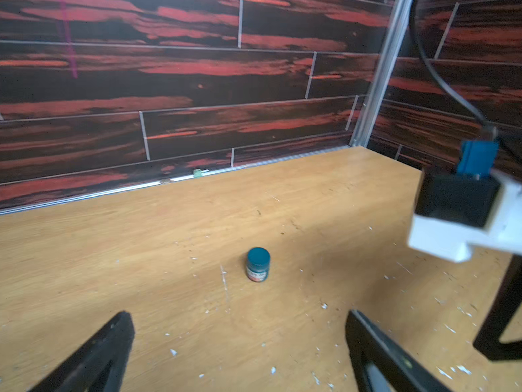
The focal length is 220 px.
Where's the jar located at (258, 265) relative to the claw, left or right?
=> Right for the jar located at (258, 265).
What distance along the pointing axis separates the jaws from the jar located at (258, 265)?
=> That'd be 0.164 m.
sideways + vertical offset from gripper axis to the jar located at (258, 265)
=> Move the gripper 0.032 m to the right and 0.126 m down.
